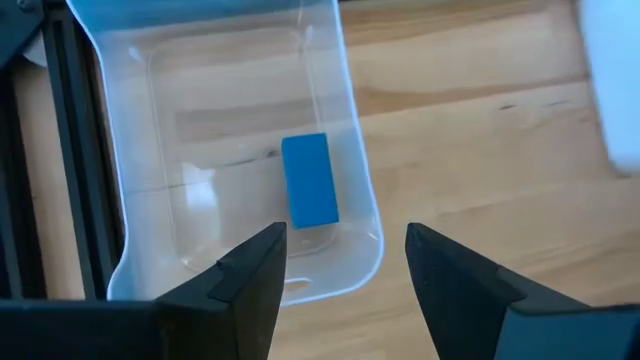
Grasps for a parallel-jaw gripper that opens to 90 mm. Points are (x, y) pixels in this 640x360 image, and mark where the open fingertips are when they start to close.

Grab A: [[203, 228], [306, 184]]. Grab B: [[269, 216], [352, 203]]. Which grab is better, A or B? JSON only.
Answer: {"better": "B", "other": "finger_hits_object"}

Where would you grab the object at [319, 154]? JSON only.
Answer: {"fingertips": [[271, 187], [342, 176]]}

